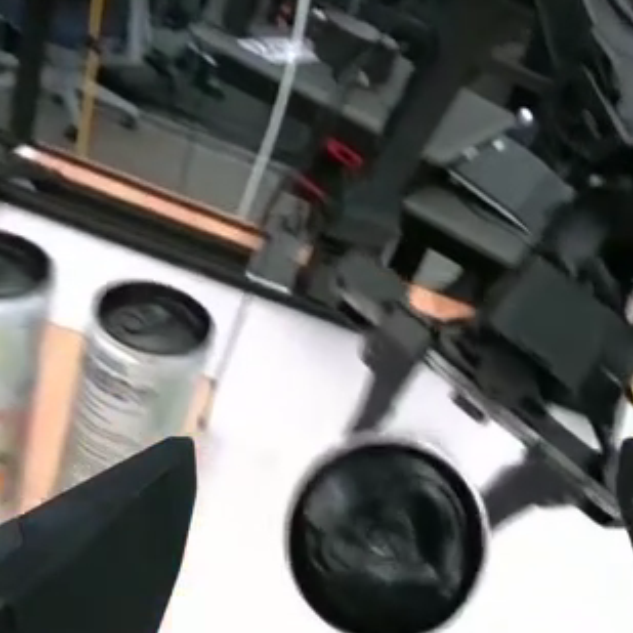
Camera-to-black can at (388, 529) range?
Answer:
7.6 in
Before the grasp: does the black can at (388, 529) fit within a 0.9 in grip aperture? (yes/no)
Answer:
no
What distance separates the plain silver can at (152, 324) from the camera?
Answer:
11.9 in
